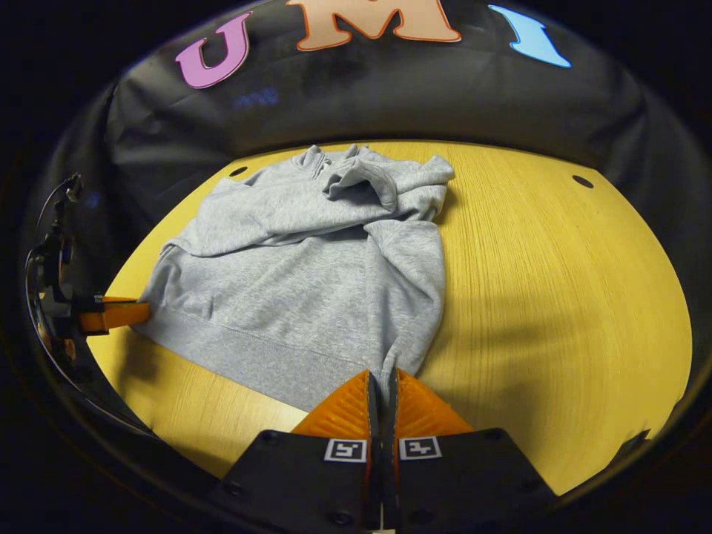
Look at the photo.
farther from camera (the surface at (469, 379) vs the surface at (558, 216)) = surface at (558, 216)
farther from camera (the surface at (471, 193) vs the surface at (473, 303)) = surface at (471, 193)
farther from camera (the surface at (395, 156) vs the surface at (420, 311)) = surface at (395, 156)
